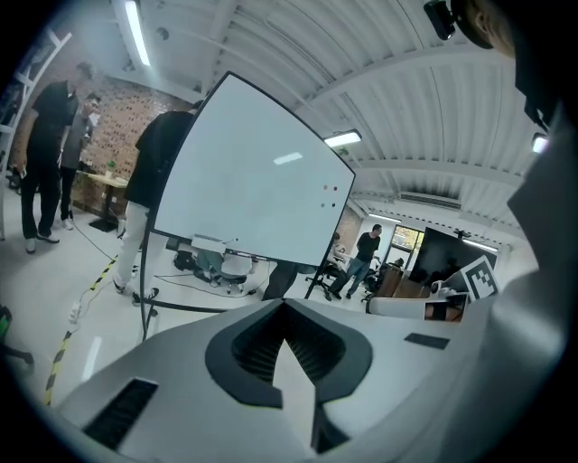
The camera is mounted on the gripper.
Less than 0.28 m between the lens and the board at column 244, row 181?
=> No
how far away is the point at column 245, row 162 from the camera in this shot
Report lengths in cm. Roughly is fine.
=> About 64 cm
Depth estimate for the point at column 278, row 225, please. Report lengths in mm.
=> About 837 mm
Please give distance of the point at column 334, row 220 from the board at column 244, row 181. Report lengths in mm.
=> About 780 mm
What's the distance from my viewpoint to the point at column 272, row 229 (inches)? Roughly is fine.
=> About 32 in
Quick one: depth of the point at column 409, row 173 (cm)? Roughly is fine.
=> About 228 cm
